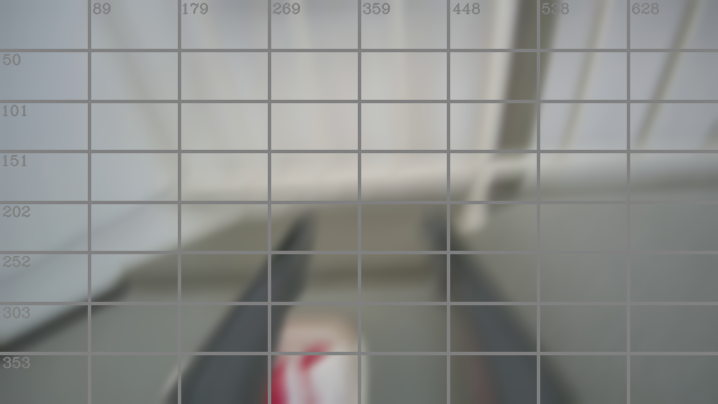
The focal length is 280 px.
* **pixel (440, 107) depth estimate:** 892 mm
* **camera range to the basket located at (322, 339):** 527 mm
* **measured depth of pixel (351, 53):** 822 mm
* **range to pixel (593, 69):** 590 mm
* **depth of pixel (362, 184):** 745 mm
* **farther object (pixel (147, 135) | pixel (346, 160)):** pixel (346, 160)
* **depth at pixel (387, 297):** 699 mm
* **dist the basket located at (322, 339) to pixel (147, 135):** 687 mm
